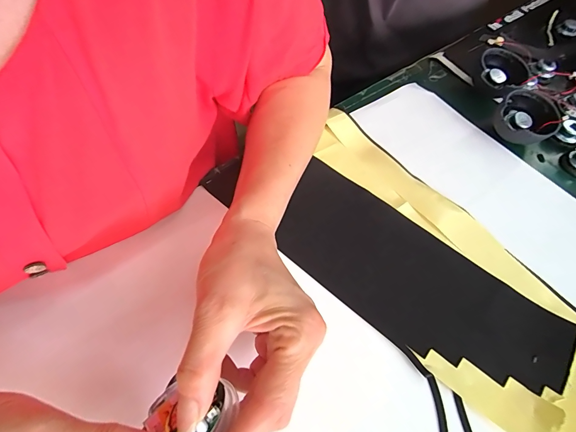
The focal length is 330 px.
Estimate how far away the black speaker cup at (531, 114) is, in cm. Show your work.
Endpoints: (493, 118), (561, 118)
Actual size ≈ 7.6 cm
Size in pixels = 561 − 493 = 68 px
Distance = focal length × actual size / size in pixels = 330 × 7.6 / 68 = 36.9 cm
